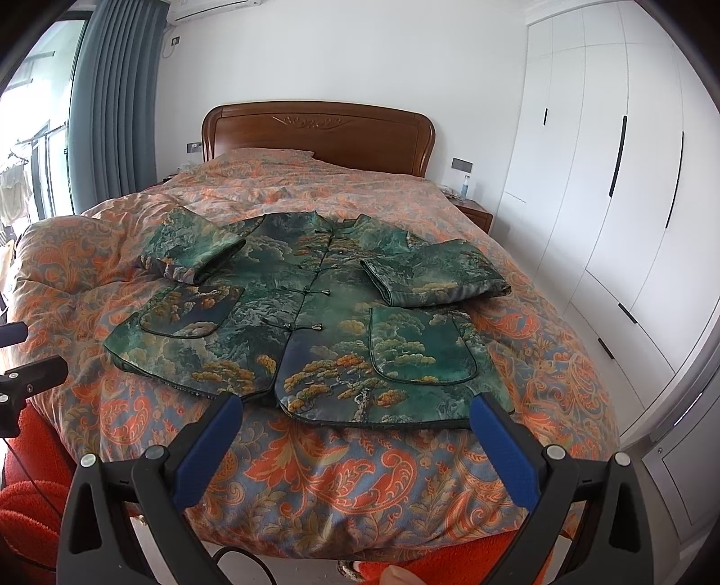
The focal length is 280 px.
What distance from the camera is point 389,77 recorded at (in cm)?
149.2

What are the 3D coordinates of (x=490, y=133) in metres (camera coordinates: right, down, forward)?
(1.101, -1.442, 1.696)

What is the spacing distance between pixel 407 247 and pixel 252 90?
2029 millimetres

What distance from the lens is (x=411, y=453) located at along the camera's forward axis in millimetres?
258

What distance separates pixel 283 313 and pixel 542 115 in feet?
7.322

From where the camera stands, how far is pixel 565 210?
1.233 meters

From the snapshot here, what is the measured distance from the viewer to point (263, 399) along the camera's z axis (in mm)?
275

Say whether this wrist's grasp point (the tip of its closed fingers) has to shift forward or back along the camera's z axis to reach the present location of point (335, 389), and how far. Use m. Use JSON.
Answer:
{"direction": "forward", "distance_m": 0.165}

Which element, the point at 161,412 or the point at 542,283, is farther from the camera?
the point at 542,283

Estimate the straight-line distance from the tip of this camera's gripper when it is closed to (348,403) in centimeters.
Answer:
16.0

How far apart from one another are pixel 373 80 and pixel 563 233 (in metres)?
1.692

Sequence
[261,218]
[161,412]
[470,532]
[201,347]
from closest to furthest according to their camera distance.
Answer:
[470,532] → [161,412] → [201,347] → [261,218]

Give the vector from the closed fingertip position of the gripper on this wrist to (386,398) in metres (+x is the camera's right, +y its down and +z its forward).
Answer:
(0.034, 0.056, 0.159)

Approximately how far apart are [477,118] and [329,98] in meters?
1.164

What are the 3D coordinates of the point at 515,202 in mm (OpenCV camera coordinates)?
(1281, -873, 1802)

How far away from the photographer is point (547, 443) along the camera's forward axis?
24.0 cm

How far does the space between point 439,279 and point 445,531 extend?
39.4 cm

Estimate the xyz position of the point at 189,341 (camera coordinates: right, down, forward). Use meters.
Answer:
(-0.211, 0.037, 0.310)

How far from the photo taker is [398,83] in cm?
152.1

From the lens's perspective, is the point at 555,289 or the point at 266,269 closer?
the point at 266,269

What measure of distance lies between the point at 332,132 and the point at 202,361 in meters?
1.961

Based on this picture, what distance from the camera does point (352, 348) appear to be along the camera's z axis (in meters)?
0.347

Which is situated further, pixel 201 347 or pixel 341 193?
pixel 341 193

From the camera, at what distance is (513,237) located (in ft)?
6.075

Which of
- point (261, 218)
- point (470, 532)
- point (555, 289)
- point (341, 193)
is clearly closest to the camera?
point (470, 532)

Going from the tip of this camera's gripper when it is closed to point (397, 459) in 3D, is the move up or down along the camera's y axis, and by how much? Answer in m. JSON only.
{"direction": "down", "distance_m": 0.114}

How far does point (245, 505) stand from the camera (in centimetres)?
21.1
